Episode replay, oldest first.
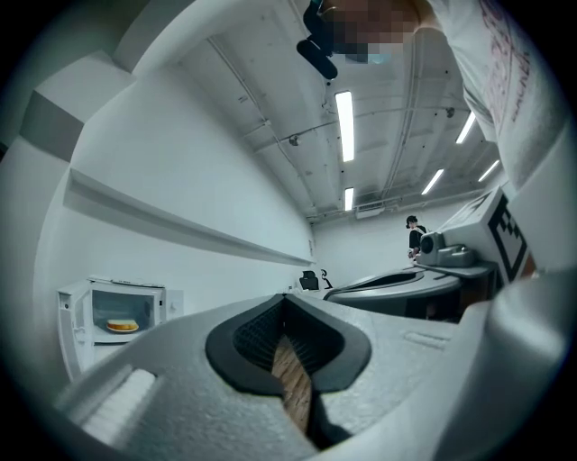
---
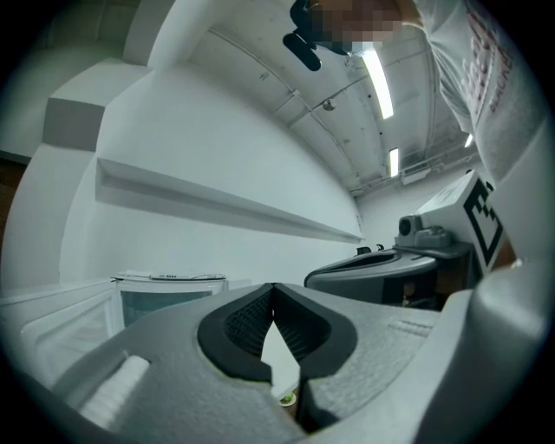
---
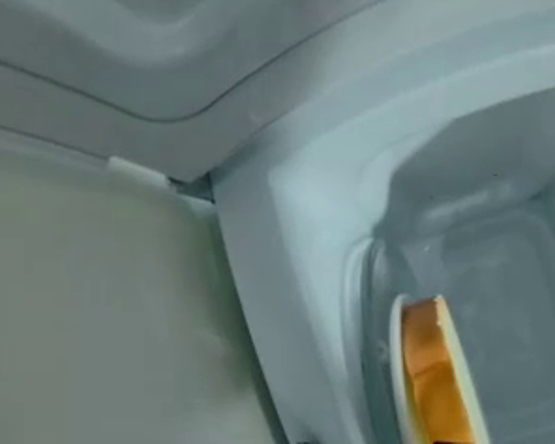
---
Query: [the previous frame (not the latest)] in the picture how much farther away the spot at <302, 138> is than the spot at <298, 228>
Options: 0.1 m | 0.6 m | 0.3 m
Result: 0.6 m
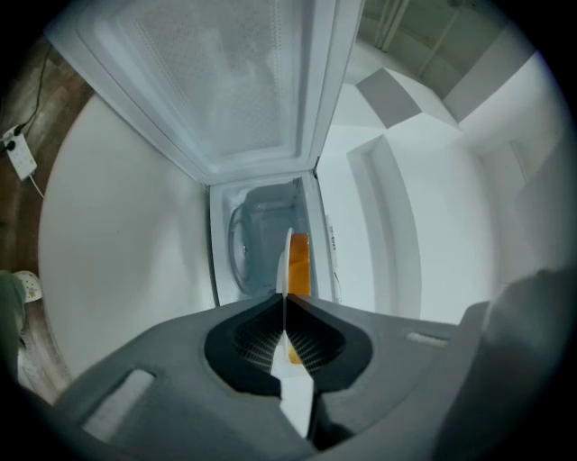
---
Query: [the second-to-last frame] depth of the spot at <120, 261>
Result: 0.1 m.
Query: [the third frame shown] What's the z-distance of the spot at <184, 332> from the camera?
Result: 0.1 m.
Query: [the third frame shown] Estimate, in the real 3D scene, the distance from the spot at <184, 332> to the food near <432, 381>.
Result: 0.1 m.
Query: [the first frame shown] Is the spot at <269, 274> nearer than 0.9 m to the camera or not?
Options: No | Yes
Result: No
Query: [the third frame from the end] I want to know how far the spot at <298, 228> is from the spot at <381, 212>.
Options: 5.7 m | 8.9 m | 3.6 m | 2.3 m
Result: 3.6 m
